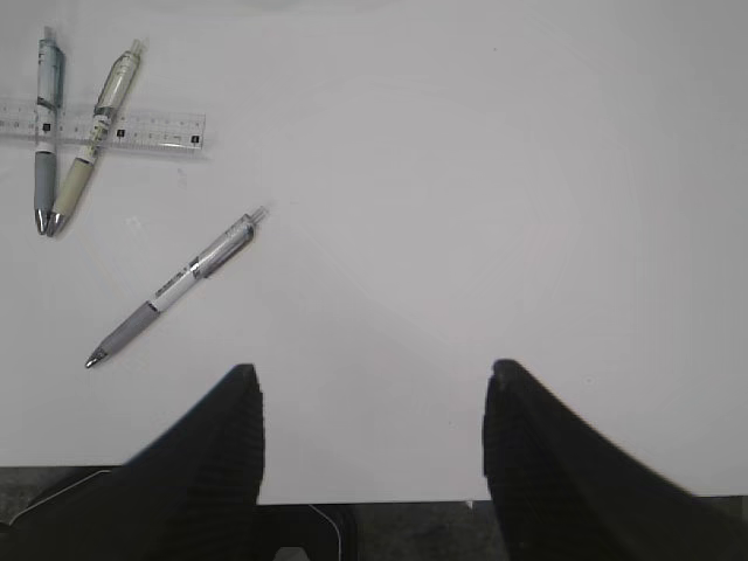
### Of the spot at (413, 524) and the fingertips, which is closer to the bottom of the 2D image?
The spot at (413, 524)

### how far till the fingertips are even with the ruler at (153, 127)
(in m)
0.299 m

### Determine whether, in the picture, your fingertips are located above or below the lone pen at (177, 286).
Below

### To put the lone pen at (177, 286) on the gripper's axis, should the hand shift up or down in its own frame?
Down

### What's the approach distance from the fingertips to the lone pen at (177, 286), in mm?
235 mm

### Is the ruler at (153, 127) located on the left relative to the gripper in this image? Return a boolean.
True

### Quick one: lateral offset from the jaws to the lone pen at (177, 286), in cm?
Left 12.1 cm

